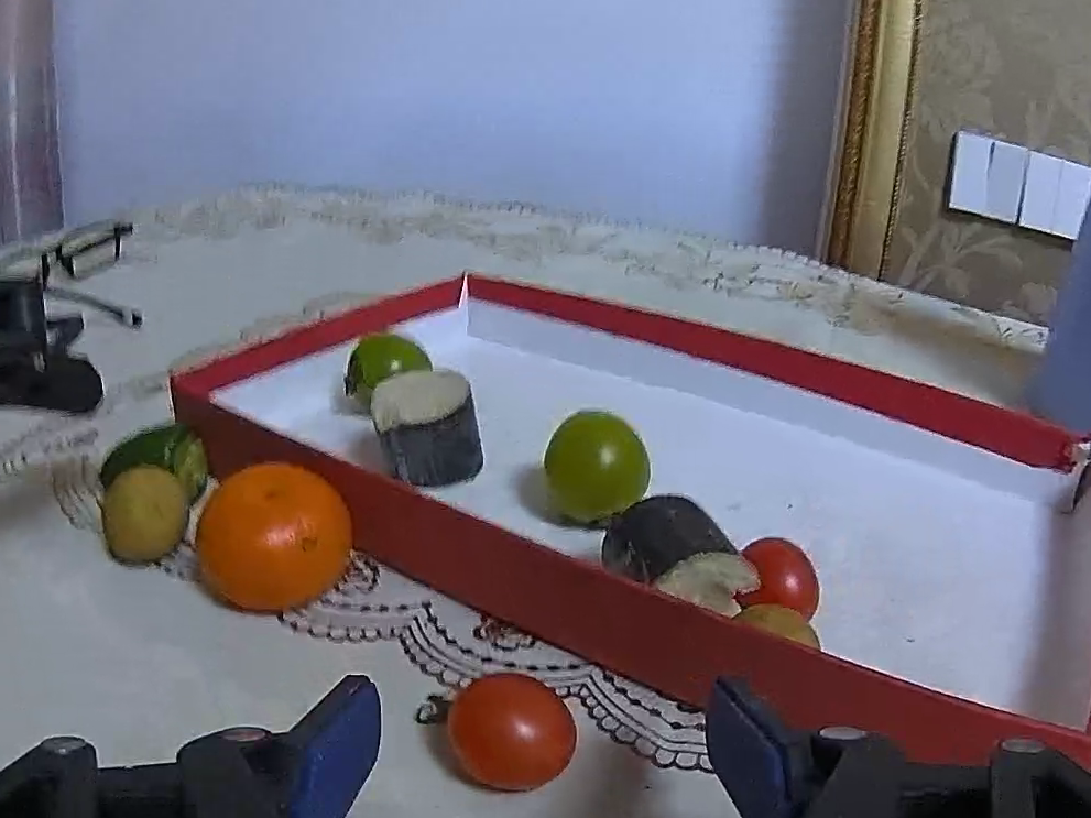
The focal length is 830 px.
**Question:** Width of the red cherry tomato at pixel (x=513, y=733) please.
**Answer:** 26 mm.

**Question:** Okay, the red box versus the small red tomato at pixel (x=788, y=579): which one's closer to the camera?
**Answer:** The small red tomato.

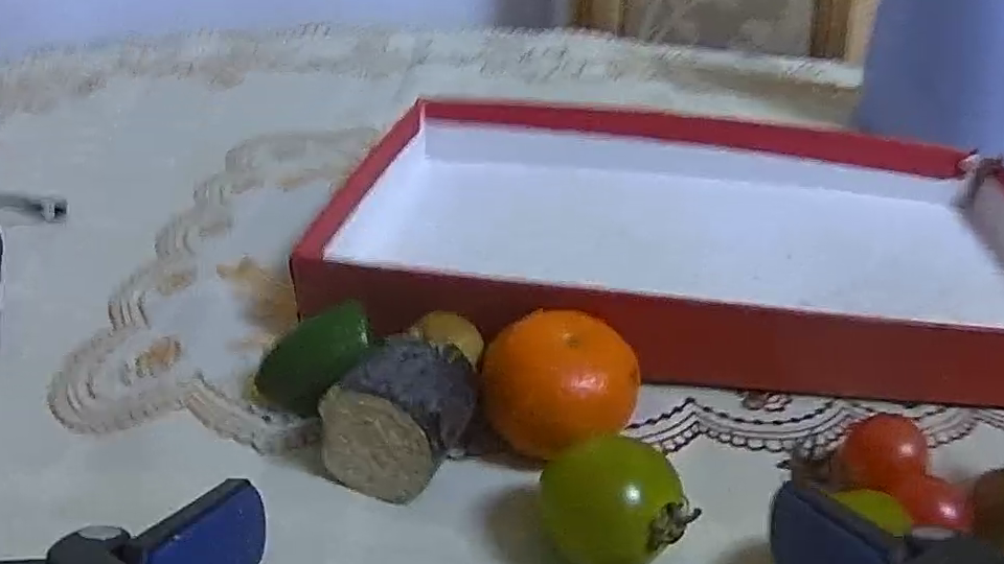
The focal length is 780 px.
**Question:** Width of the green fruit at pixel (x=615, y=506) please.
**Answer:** 33 mm.

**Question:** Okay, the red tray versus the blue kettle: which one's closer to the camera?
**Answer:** The red tray.

